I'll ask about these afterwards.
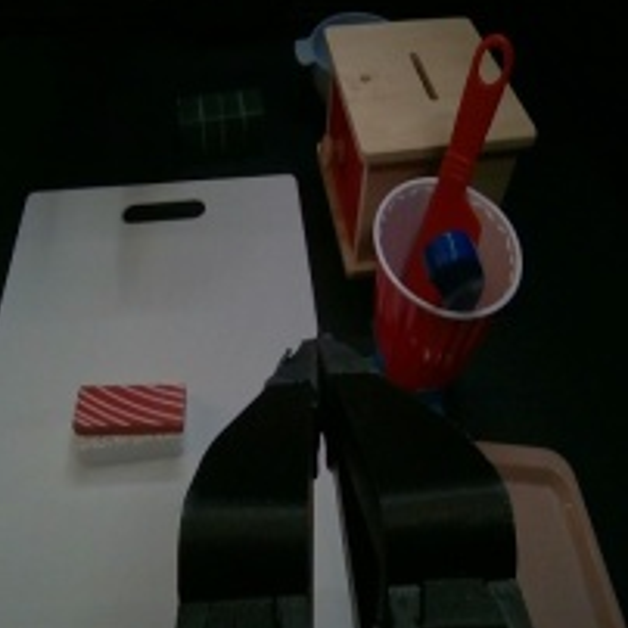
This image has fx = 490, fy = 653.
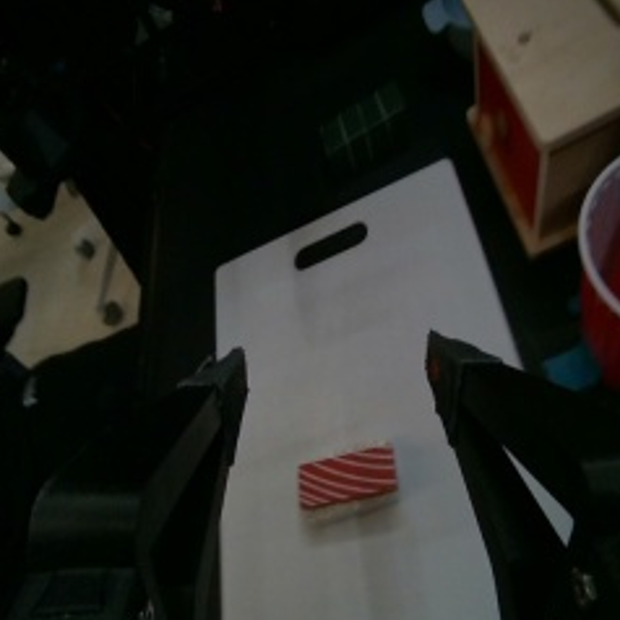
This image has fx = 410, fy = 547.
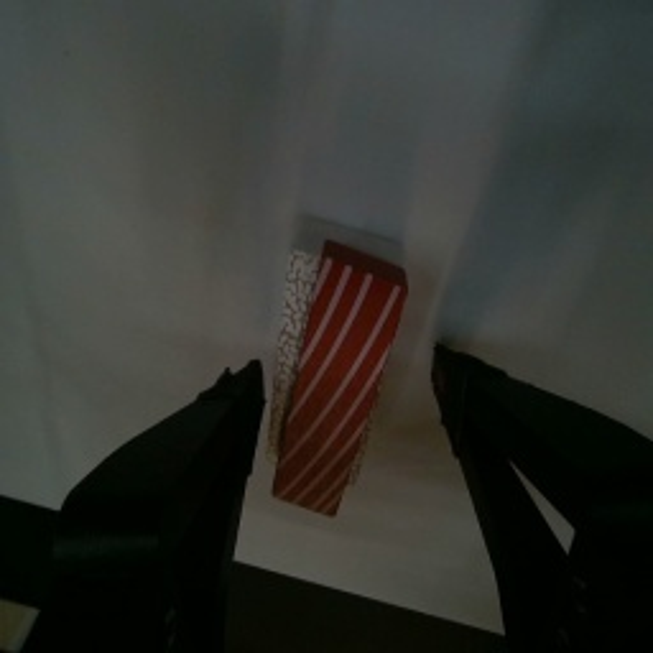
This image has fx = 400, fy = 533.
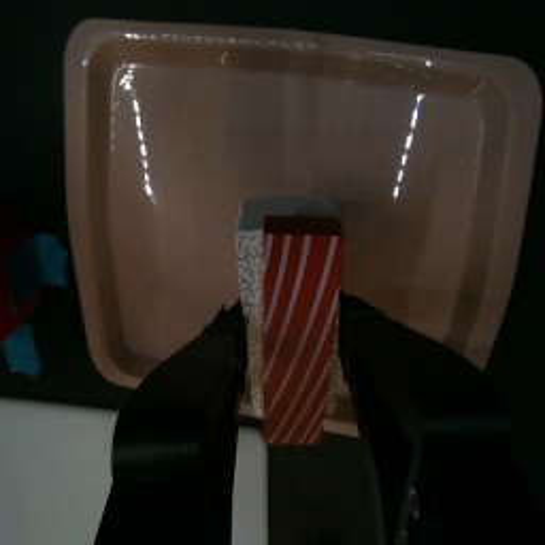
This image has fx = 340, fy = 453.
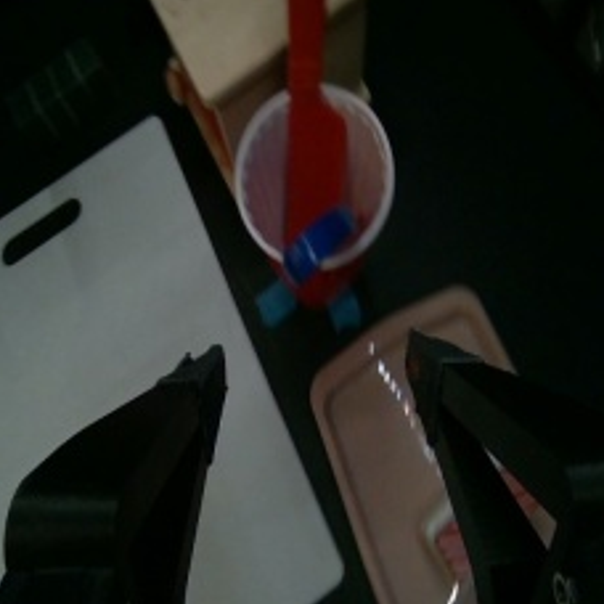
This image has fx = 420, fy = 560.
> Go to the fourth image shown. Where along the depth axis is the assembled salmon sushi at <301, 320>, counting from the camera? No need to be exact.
120 millimeters
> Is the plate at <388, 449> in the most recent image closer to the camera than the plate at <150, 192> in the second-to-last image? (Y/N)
N
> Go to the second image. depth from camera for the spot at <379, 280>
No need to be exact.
398 millimeters
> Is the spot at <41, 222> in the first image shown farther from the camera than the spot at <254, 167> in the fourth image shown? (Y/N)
Y
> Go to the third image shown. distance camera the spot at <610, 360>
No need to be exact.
147 millimeters
